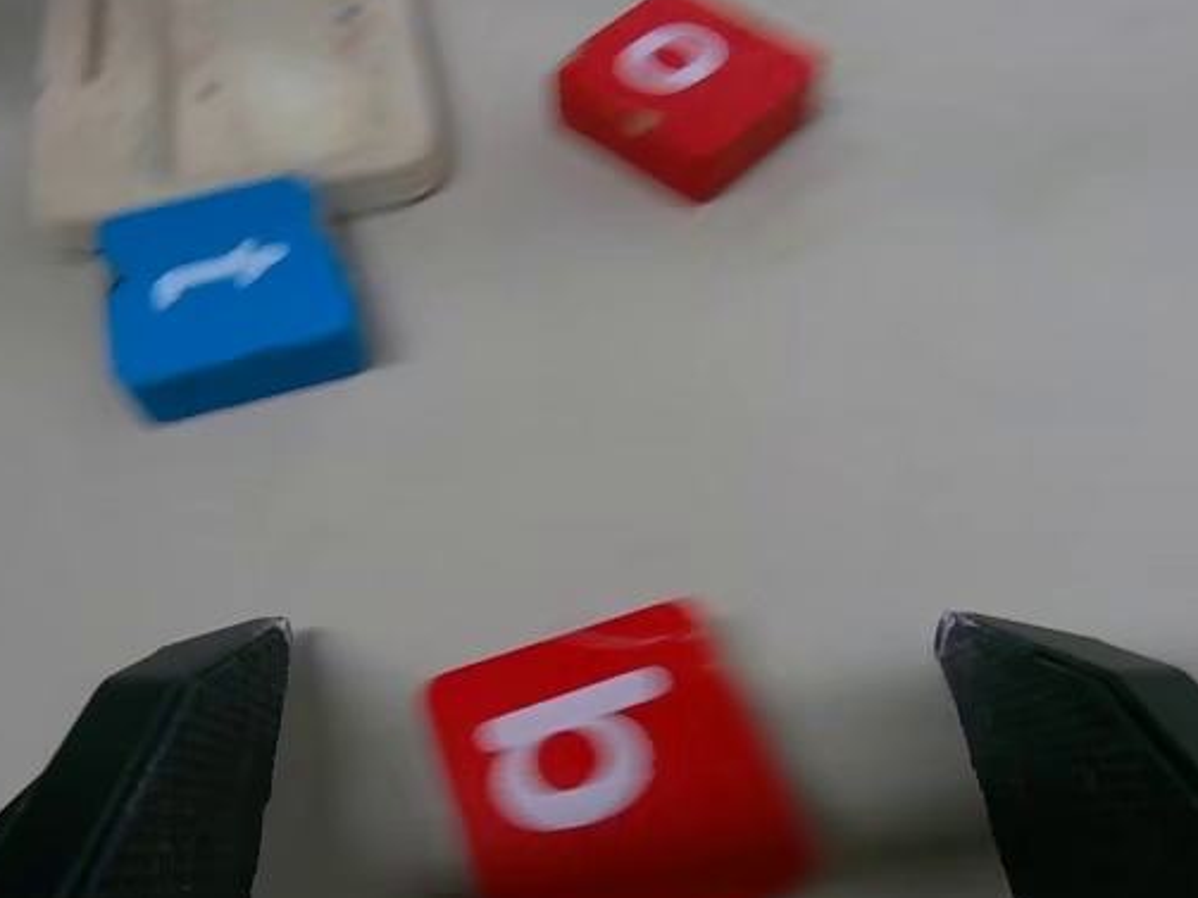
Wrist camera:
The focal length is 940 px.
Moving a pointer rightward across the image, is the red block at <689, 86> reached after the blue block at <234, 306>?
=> yes
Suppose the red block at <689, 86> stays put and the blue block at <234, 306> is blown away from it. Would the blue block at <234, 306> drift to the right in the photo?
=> no
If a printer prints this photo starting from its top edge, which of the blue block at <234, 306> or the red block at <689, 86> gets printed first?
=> the red block
